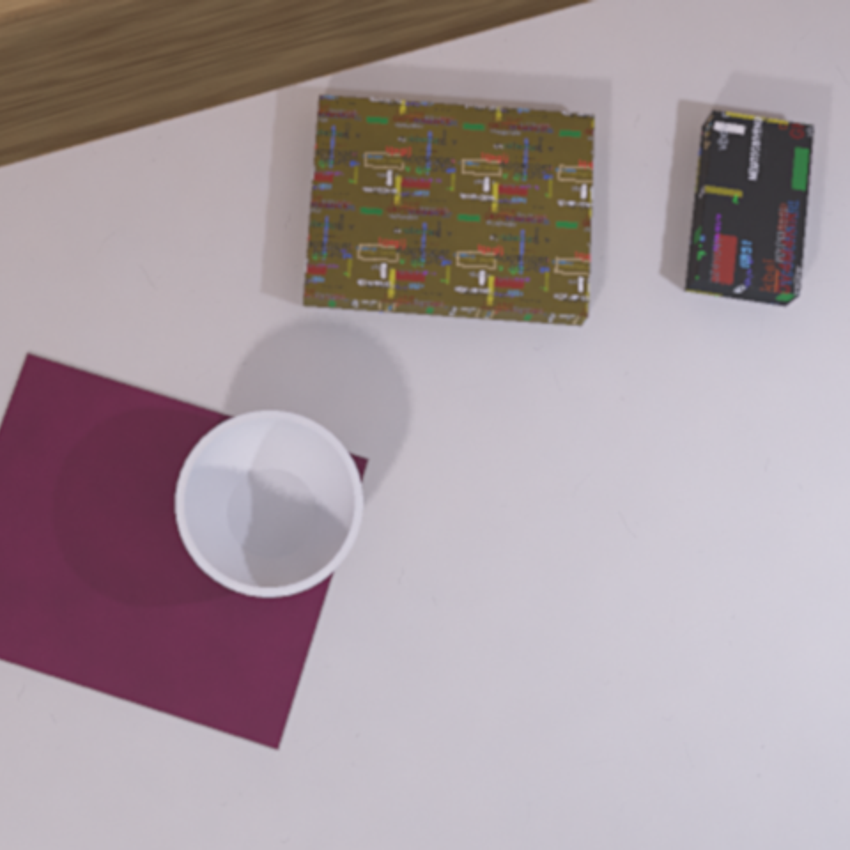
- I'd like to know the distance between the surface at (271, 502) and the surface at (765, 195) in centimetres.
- about 40.8 cm
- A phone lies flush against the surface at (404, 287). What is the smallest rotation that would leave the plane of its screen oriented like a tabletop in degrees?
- about 0°
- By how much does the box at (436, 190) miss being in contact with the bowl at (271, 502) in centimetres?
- about 9.3 cm
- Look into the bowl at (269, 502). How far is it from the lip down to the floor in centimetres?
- about 5.4 cm
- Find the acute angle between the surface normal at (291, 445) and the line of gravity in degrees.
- about 60°
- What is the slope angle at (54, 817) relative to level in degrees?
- about 0°
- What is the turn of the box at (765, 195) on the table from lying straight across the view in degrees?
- about 82°
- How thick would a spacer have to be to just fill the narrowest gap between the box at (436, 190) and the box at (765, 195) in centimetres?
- about 7.2 cm
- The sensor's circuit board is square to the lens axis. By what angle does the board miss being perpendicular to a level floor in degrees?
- about 77°
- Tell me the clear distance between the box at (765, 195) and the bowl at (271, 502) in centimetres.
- about 27.6 cm
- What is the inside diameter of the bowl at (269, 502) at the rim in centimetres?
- about 11.0 cm
